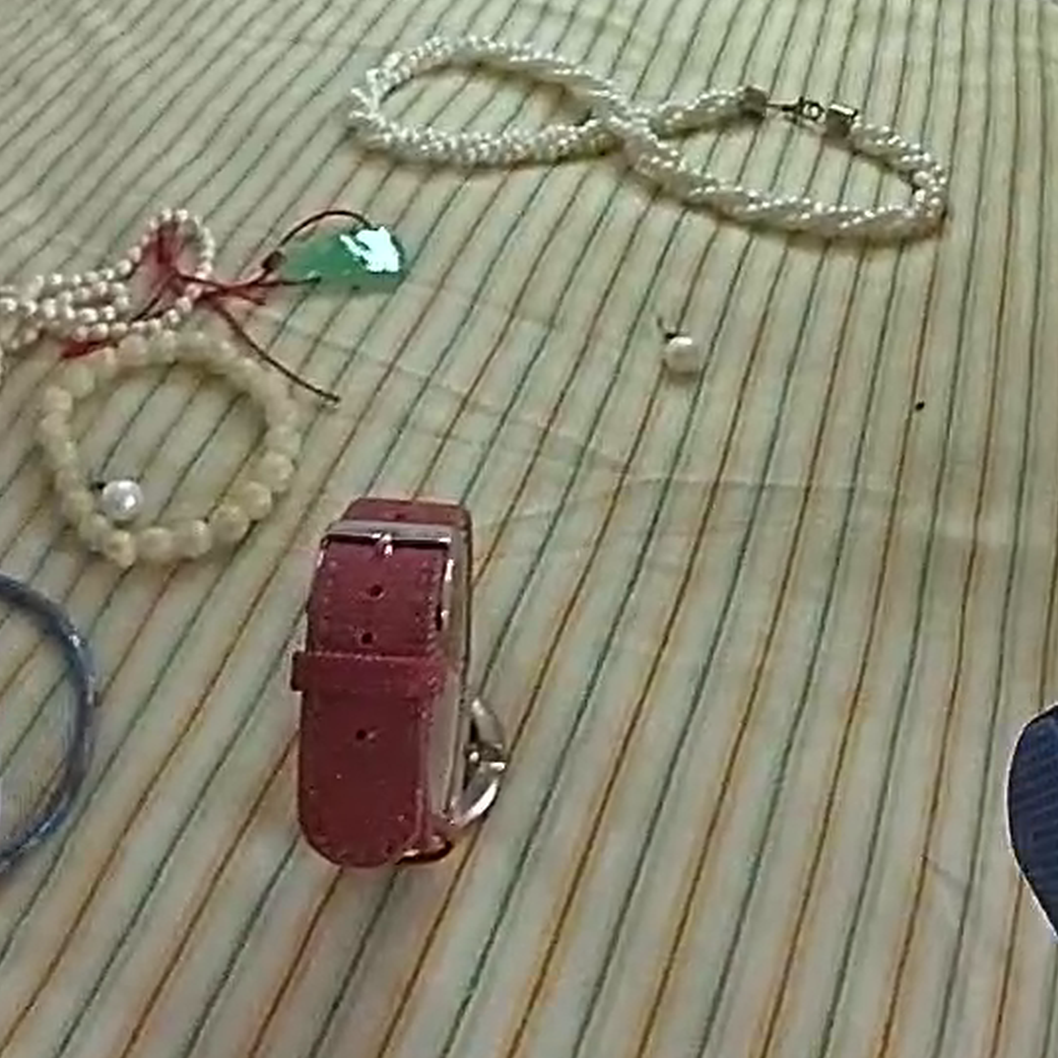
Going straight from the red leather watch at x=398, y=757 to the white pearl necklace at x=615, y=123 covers 201 millimeters.
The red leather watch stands 51 millimeters high.
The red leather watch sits 160 millimeters from the camera.
